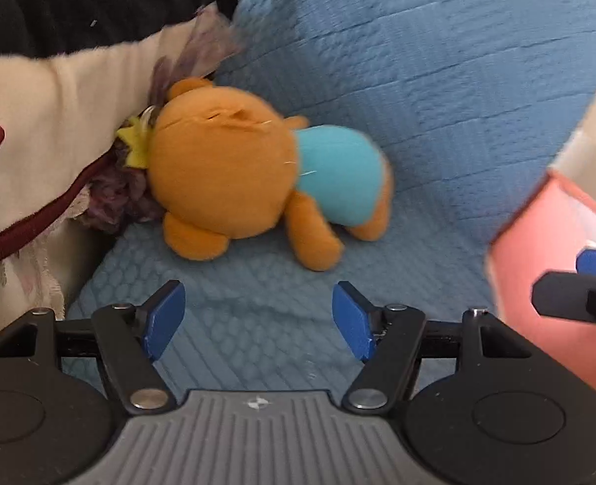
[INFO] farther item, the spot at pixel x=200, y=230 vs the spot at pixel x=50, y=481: the spot at pixel x=200, y=230
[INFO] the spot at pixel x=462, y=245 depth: 41 cm
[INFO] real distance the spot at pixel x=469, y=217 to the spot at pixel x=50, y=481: 44 cm
